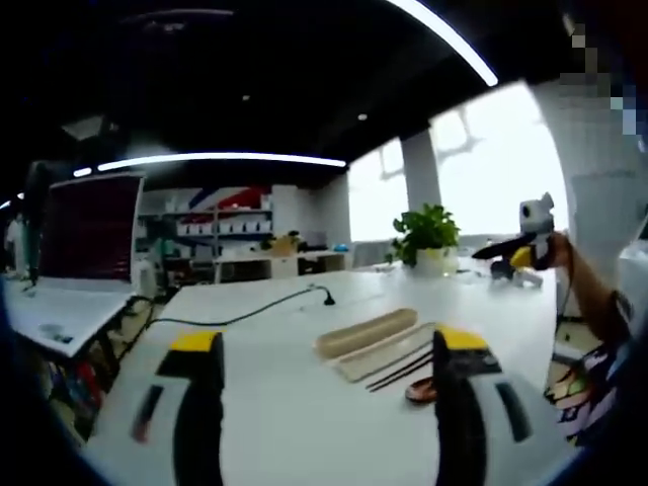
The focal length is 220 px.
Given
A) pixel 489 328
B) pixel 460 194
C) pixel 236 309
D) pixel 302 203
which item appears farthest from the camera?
pixel 302 203

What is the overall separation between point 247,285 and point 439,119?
311.9 centimetres

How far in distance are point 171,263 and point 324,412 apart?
5122mm

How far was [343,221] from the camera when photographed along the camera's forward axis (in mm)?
4855

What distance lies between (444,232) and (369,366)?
0.895m

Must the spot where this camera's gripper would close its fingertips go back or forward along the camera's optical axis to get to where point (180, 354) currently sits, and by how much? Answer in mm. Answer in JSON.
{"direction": "back", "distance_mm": 57}

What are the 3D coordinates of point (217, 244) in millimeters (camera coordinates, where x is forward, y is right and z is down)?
(4342, -2556, 98)

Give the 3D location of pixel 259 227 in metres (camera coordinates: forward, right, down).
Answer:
(4.856, -1.666, -0.307)

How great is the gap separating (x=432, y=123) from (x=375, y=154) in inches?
56.58

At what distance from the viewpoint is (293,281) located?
3.393 feet

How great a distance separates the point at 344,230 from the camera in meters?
4.831

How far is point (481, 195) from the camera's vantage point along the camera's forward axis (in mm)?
2019

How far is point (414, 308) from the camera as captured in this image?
526 mm

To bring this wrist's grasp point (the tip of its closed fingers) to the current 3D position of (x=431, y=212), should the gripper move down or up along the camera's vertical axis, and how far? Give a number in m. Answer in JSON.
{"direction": "up", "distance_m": 0.197}

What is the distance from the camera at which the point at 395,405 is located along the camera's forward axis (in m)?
0.184

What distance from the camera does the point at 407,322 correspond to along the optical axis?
0.410 meters

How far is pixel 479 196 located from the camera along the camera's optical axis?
2044 mm

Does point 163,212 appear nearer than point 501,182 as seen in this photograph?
No

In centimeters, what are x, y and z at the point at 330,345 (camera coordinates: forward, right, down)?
(32.2, 0.1, 17.5)

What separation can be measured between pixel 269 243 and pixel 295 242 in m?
0.432

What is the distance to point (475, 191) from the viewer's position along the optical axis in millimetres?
2087

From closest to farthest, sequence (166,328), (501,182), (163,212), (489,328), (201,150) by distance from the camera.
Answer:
(489,328) → (166,328) → (501,182) → (201,150) → (163,212)

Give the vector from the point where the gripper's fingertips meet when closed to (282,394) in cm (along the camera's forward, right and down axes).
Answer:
(9.4, -5.8, 15.1)

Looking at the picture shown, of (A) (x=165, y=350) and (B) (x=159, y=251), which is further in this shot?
(B) (x=159, y=251)

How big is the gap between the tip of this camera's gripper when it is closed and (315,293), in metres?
0.690

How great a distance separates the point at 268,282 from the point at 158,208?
4702 mm

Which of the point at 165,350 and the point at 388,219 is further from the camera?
the point at 388,219
